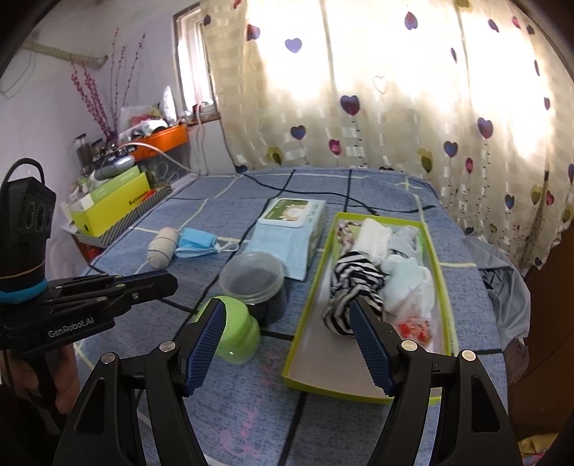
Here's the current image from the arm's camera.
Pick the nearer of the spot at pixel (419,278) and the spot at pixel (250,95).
the spot at pixel (419,278)

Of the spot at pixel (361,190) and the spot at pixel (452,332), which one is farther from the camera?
the spot at pixel (361,190)

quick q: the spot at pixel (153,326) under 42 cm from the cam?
yes

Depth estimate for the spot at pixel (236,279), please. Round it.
23 cm

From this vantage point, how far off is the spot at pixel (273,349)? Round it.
22 cm

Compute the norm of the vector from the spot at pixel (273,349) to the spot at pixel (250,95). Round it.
63 cm

